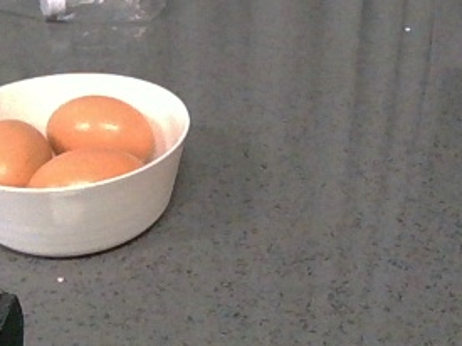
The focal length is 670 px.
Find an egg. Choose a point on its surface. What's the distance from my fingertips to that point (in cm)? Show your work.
Where the fingertips would meet: at (280, 316), depth ≈ 10.0 cm
Egg: at (105, 123), depth ≈ 34.3 cm
Ahead = object depth - fingertip depth = 34.3 - 10.0 = 24.3 cm
Right of the fingertips ≈ -7.1 cm
Down from the fingertips ≈ -4.4 cm
Straight-line distance = √(ahead² + right² + down²) = √(24.3² + (-7.1)² + (-4.4)²) = 25.7 cm
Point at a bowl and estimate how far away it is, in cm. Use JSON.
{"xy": [79, 220], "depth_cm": 29.0}
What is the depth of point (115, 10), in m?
0.603
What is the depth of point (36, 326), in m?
0.274
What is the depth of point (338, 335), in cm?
27.2
